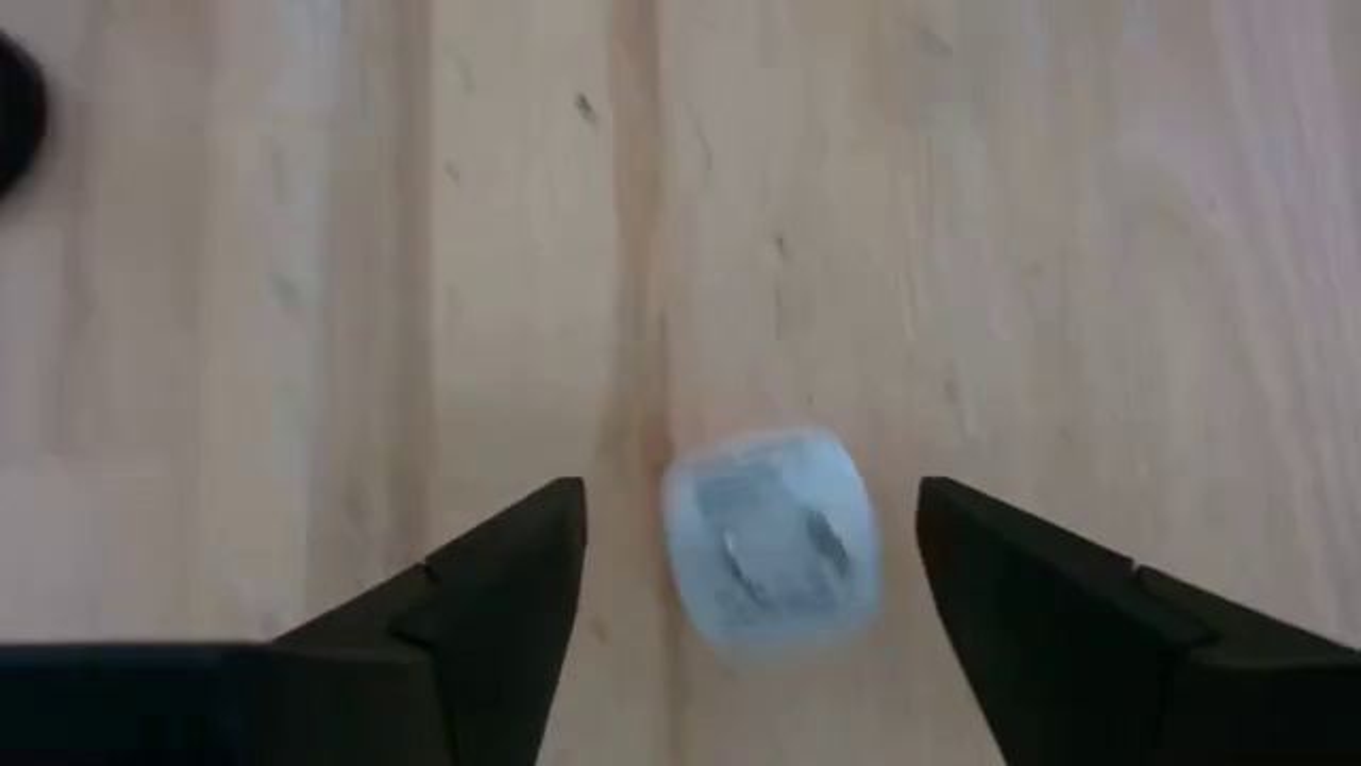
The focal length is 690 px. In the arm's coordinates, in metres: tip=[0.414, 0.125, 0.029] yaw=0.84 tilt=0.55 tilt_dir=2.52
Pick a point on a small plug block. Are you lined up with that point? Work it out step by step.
Small plug block: at (768, 530)
Spot straight below the gripper: (750, 504)
Offset right in the image ≈ 0.002 m
Offset up in the image ≈ -0.004 m
Image right, in the arm's axes = (cos(yaw), sin(yaw)) = (cos(0.84), sin(0.84)) = (0.667, 0.745)
Image up, in the arm's axes = (-sin(yaw), cos(yaw)) = (-0.745, 0.667)
Move = offset right × image right + offset up × image up = 0.002 × (0.667, 0.745) + (-0.004) × (-0.745, 0.667) = (0.004, -0.001) m
Target = tip + move = (0.414, 0.125) + (0.004, -0.001) = (0.418, 0.124) m
Length of the move = √(0.004² + (-0.001)²) = 0.004 m
Lined up (within 0.02 m)? 0.004 < 0.02, so yes
